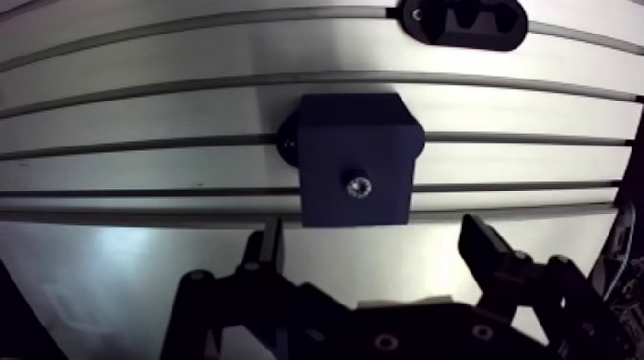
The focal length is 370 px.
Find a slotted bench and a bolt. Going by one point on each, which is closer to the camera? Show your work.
Slotted bench: at (144, 104), depth ~ 28.3 cm
Bolt: at (357, 185), depth ~ 23.1 cm
Compare the depths: 23.1 < 28.3
Closer: bolt
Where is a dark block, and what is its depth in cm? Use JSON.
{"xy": [331, 134], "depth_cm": 21.9}
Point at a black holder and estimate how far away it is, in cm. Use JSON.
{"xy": [464, 19], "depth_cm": 21.3}
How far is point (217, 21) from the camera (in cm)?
25.5
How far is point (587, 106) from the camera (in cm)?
26.5
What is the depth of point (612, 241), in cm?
32.7
